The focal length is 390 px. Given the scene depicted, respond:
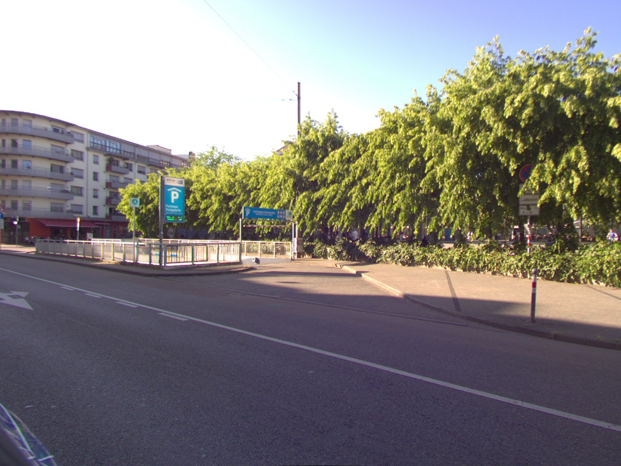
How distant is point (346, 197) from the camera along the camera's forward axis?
65.0 ft

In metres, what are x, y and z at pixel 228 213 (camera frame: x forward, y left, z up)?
(31.71, 6.68, 1.56)

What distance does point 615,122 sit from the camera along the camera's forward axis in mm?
10230

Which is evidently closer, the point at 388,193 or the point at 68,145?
the point at 388,193

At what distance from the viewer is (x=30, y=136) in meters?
55.4

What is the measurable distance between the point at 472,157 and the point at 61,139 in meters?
63.4

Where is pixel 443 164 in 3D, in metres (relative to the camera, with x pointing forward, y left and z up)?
(13.47, -4.67, 2.33)

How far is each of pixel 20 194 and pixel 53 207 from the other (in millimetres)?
5084

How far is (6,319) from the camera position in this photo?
6984 millimetres

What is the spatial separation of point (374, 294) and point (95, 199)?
68238 mm

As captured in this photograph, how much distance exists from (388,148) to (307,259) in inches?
342

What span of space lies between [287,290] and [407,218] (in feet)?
24.5

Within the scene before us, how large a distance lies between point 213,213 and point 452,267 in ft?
75.0

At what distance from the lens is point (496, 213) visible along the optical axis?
13.5m

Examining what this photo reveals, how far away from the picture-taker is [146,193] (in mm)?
38619

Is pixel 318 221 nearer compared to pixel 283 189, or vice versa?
pixel 318 221

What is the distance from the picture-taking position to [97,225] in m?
66.7

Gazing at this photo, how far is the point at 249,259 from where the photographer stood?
980 inches

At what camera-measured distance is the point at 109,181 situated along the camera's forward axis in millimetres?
69661

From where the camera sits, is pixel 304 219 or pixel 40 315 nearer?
pixel 40 315

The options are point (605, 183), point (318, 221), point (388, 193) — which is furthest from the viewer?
point (318, 221)

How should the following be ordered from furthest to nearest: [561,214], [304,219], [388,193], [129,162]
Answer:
[129,162] → [304,219] → [388,193] → [561,214]

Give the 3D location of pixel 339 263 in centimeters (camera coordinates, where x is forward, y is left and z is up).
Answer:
(1970, -151, -150)
